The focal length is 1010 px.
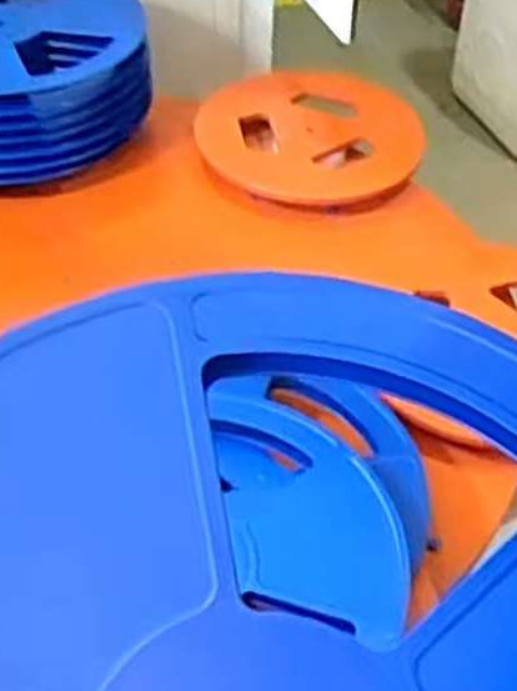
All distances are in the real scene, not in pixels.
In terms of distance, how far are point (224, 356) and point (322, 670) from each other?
108 millimetres

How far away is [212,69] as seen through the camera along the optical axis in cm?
158.8

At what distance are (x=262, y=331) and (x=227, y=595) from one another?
90 mm

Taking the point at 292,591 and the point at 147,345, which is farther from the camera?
the point at 292,591

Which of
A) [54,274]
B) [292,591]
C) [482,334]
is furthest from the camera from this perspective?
[54,274]

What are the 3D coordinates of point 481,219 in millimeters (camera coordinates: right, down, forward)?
(409, -231, 1828)

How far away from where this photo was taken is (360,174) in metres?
1.131

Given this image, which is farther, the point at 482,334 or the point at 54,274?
the point at 54,274

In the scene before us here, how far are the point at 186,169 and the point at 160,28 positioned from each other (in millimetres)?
419

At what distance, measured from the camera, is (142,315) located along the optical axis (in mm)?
349

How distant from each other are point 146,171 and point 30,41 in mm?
184

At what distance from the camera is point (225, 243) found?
1108mm

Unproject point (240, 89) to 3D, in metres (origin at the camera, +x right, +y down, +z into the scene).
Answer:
(-0.020, -0.306, 1.214)

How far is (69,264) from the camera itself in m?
1.034

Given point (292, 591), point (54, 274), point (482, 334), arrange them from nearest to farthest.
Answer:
point (482, 334) < point (292, 591) < point (54, 274)

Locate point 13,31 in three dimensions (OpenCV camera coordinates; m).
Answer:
(-0.268, -0.345, 1.136)

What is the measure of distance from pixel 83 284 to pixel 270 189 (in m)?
0.241

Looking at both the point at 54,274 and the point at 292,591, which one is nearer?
the point at 292,591

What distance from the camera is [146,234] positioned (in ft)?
3.596

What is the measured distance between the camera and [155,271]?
1.070m

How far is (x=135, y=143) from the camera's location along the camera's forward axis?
121.0 cm

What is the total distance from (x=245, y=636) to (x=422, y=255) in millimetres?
793

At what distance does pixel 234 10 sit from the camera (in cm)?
152.9
